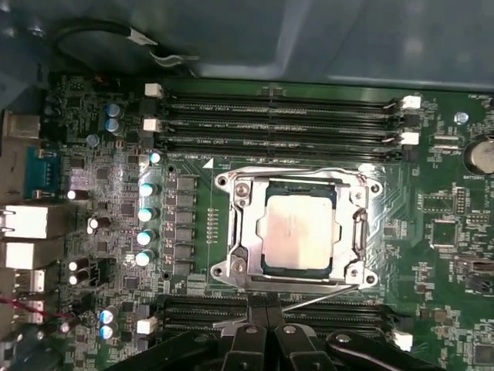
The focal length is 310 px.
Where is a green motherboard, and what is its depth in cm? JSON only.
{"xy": [432, 194], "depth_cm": 18.9}
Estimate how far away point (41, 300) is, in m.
0.174
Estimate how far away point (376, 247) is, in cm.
18.9
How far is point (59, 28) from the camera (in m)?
0.132
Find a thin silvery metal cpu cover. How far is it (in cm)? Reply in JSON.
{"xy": [245, 233], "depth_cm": 18.3}
